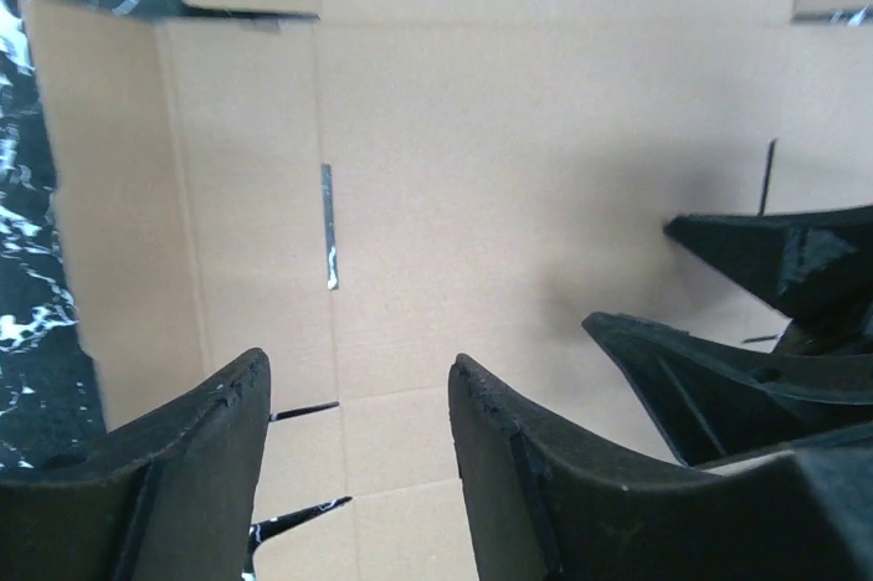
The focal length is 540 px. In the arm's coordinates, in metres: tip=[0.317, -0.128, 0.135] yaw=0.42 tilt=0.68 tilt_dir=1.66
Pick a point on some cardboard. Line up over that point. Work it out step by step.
Cardboard: pixel (523, 124)
Spot straight below the gripper: (300, 283)
Error right in the image ≈ 0.111 m
Error up in the image ≈ 0.074 m
Image right, in the arm's axes = (cos(yaw), sin(yaw)) = (cos(0.42), sin(0.42)) = (0.913, 0.408)
Image up, in the arm's axes = (-sin(yaw), cos(yaw)) = (-0.408, 0.913)
Move = error right * image right + error up * image up = 0.111 * (0.913, 0.408) + 0.074 * (-0.408, 0.913) = (0.071, 0.113) m
New position = tip + move = (0.317, -0.128) + (0.071, 0.113) = (0.388, -0.015) m
Distance to move = sqrt(0.071^2 + 0.113^2) = 0.133 m
Already lined up (within 0.02 m)? 0.133 >= 0.02, so no
